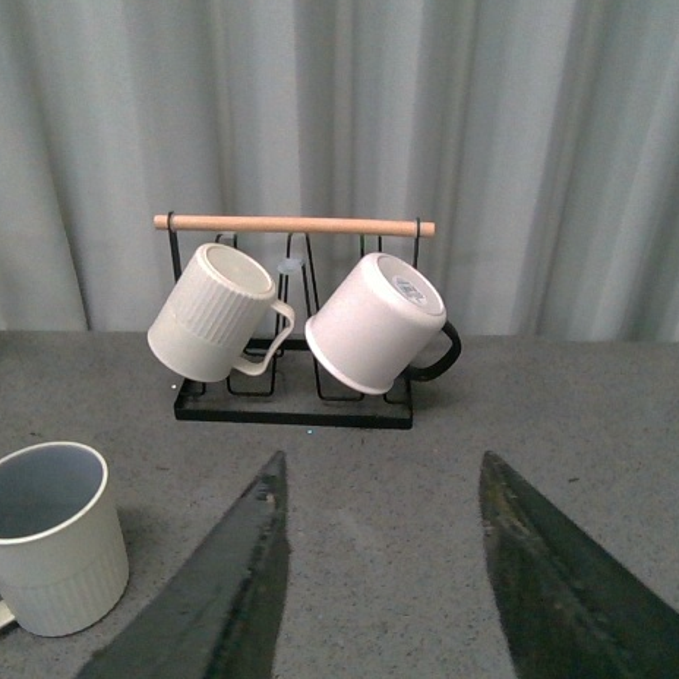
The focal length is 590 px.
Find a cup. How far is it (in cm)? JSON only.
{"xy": [38, 518], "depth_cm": 38.1}
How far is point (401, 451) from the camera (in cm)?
51.7
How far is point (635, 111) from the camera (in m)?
0.580
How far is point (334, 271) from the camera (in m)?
0.588
